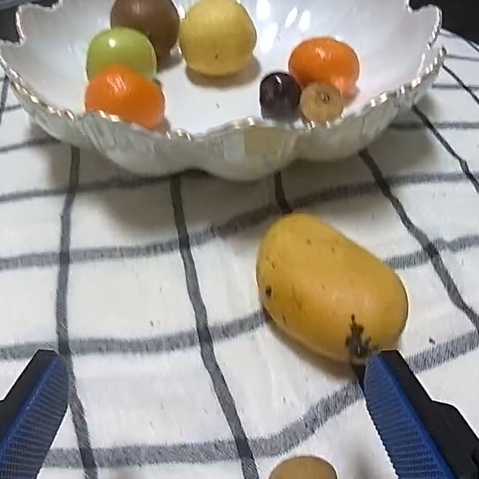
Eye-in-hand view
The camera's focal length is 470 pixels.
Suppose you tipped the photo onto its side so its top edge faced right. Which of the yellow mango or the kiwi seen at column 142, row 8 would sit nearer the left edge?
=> the yellow mango
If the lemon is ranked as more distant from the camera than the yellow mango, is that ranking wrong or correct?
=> correct
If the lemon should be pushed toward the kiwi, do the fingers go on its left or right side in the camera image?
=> right
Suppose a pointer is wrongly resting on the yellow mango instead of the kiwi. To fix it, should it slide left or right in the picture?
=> left
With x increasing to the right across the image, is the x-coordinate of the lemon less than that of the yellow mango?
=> yes
